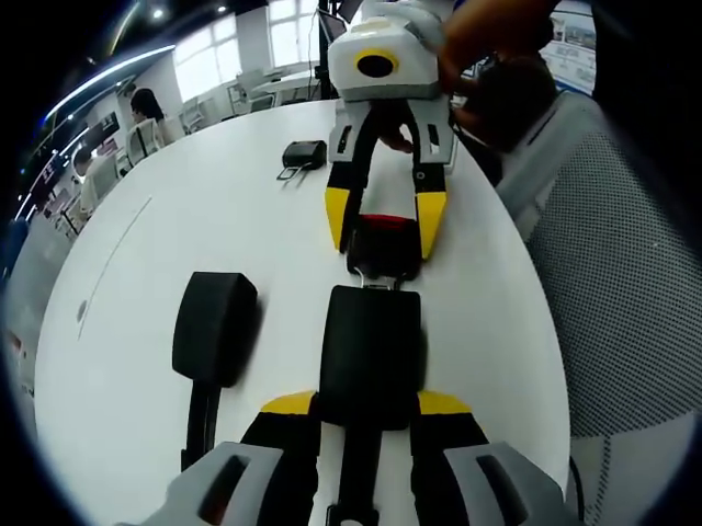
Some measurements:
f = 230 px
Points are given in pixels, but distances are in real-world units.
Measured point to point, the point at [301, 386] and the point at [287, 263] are 9.4 cm apart.
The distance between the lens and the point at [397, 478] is 9.1 cm.
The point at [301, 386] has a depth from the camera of 12.3 cm.
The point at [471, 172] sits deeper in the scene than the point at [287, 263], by 8.1 cm.
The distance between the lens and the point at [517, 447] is 9.1 cm.
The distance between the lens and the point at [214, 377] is 10.6 cm.
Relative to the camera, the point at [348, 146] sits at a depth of 15.9 cm.
